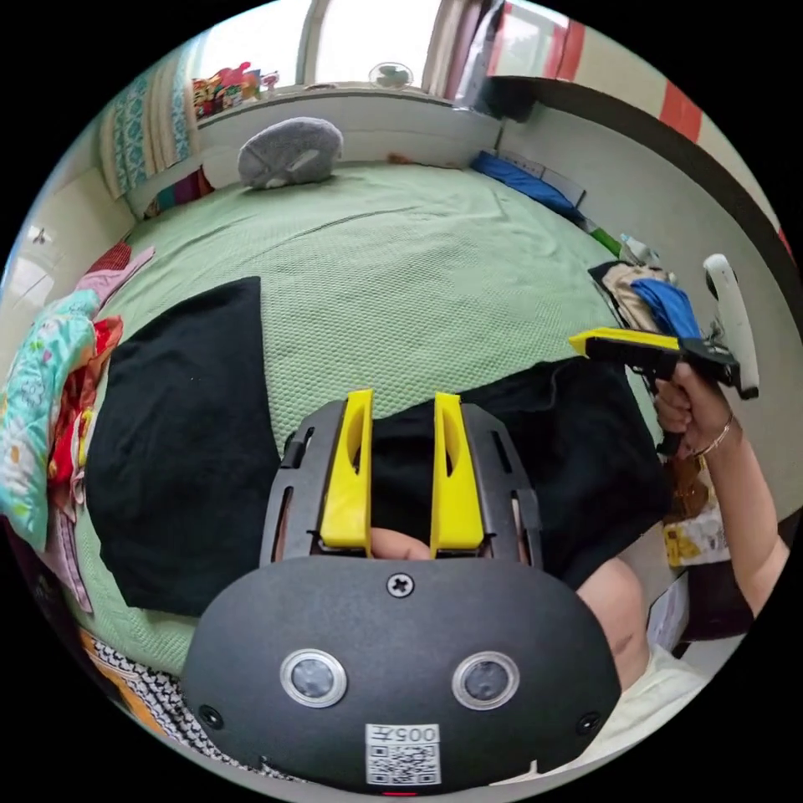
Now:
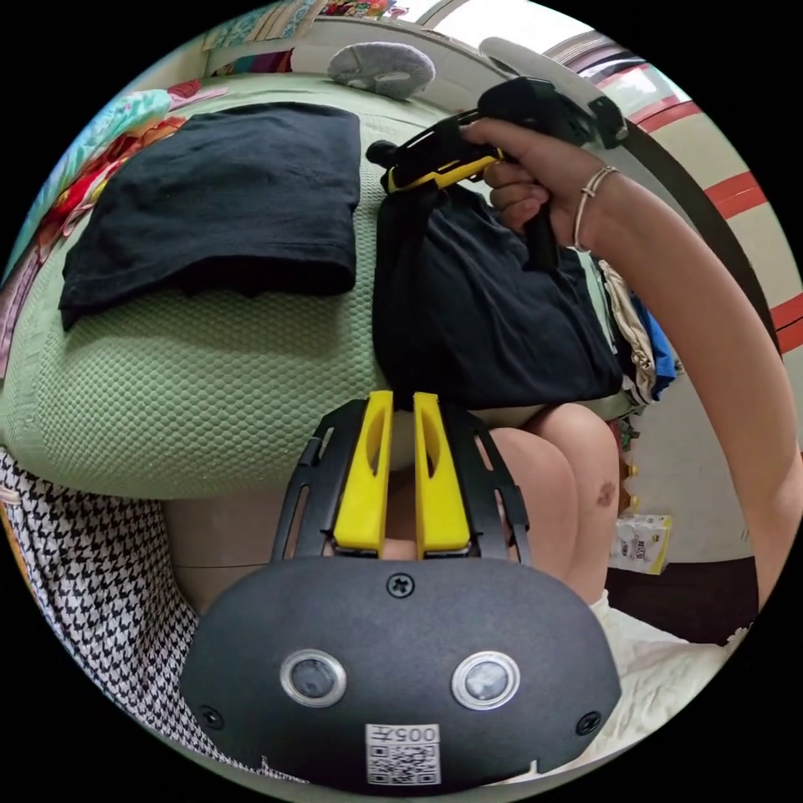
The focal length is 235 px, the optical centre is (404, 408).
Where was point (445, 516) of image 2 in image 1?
moved
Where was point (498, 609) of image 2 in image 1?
on the gripper
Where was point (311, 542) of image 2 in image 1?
on the gripper
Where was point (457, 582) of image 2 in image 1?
on the gripper
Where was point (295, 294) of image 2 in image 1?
hidden
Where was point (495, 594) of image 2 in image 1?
on the gripper
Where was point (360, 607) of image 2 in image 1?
on the gripper
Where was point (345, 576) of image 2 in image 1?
on the gripper
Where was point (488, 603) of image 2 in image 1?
on the gripper
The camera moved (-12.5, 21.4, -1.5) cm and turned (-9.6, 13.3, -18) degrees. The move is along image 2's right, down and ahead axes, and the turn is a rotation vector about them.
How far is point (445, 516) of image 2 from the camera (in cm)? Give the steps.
Match in image 1: it moved, so can't triangulate
Depth ≈ 7.1 cm
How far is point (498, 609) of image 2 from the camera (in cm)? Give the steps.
Match in image 1: it moves with the camera, so can't triangulate
Depth ≈ 4.1 cm
